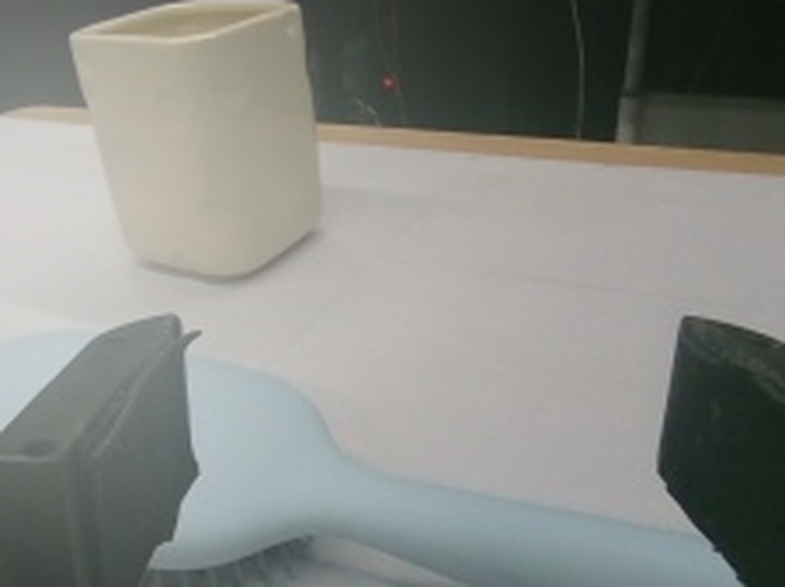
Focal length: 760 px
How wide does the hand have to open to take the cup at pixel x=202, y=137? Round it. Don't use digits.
Nine centimetres

